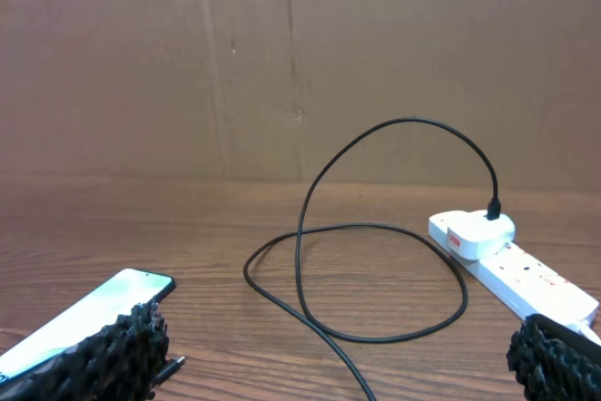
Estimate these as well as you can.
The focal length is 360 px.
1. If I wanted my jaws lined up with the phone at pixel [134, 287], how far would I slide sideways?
left: 23.0 cm
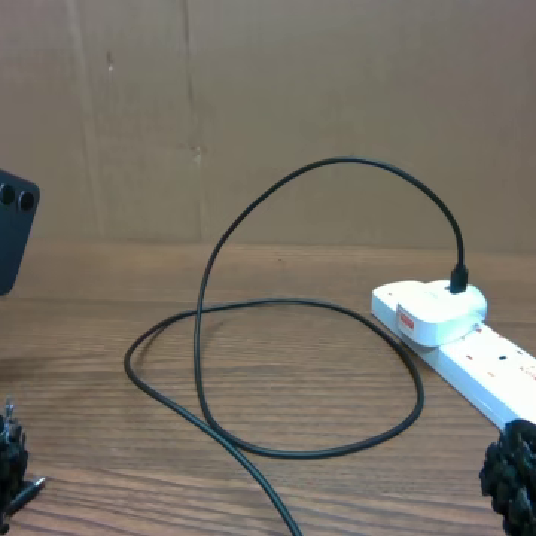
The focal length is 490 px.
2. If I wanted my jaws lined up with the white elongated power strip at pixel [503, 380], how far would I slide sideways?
right: 16.6 cm
